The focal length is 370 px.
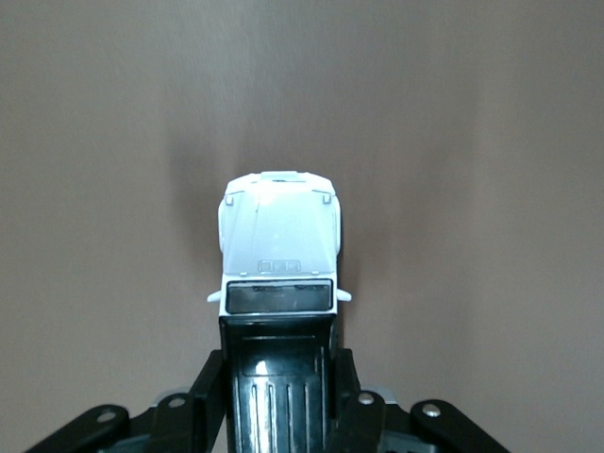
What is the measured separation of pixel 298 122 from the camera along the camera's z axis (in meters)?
0.168

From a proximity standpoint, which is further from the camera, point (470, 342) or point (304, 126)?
point (470, 342)

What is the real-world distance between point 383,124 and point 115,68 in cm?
12.3

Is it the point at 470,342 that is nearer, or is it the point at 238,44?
the point at 238,44

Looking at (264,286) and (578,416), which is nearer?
(264,286)

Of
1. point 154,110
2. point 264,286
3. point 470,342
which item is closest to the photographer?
point 264,286

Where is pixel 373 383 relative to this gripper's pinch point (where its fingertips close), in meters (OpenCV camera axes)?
(0.046, 0.018, 0.026)

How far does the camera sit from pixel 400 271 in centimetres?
18.1

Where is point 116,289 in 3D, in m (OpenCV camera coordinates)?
(-0.092, 0.029, 0.178)

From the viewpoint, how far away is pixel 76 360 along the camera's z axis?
0.183m

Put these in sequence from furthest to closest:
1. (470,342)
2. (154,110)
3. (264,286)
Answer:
(470,342), (154,110), (264,286)

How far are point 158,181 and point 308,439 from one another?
12.8 cm

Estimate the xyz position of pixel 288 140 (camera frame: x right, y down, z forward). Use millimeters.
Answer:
(-8, -42, 169)

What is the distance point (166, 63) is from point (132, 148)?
4.1 cm

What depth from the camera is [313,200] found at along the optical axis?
14.9 cm

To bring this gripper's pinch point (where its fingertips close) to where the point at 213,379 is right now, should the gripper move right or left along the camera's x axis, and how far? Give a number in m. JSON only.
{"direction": "left", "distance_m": 0.023}

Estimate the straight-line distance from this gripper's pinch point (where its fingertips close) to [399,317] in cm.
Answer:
6.4

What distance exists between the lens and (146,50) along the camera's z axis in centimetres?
16.1

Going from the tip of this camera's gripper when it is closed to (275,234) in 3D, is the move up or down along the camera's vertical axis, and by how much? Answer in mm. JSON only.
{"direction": "up", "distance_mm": 61}

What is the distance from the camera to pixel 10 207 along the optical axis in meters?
0.170

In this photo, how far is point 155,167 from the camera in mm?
169

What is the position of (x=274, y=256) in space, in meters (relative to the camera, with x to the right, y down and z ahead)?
(-0.012, 0.010, 0.147)

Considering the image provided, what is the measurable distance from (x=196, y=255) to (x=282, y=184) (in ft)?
0.195

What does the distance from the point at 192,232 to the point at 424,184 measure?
0.113 meters

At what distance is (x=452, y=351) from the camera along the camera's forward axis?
0.189 m

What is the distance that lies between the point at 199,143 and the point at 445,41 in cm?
12.1

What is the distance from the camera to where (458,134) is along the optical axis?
17.1cm
